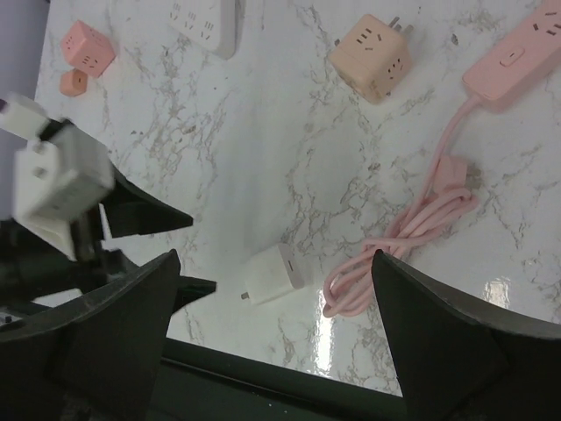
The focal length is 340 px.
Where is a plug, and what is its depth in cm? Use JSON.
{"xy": [371, 59], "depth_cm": 32.7}
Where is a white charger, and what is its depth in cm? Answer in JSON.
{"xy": [272, 274], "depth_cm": 37.5}
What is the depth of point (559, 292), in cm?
28.1
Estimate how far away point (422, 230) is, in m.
0.299
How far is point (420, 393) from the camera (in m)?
0.099
